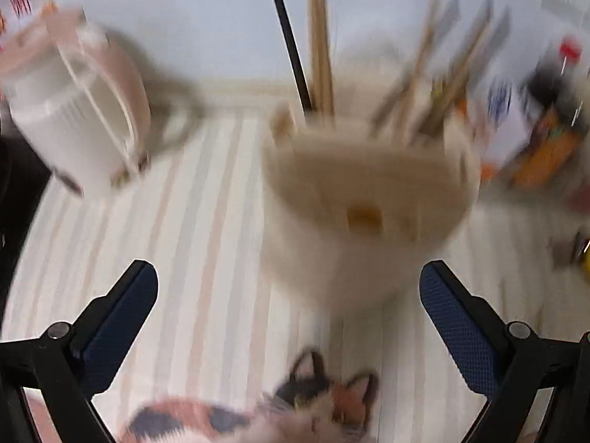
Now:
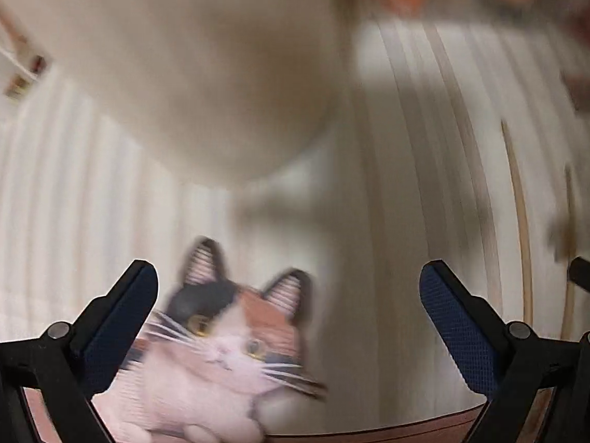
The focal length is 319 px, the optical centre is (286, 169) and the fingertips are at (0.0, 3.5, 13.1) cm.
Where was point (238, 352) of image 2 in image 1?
[324, 421]
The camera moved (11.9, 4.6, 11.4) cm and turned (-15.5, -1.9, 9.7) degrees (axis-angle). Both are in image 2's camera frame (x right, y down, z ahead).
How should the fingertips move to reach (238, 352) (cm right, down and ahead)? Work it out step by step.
Same point in image 1: (324, 421)
Lens distortion: too large to triangulate
Estimated depth: about 19.3 cm
Right of the camera: about -3.3 cm
Down from the camera: about 12.7 cm
Offset = (right, down, depth) - fingertips = (-3.3, 12.7, 19.3) - (0.0, 3.5, 13.1) = (-3.3, 9.2, 6.2) cm
Between the fingers? no
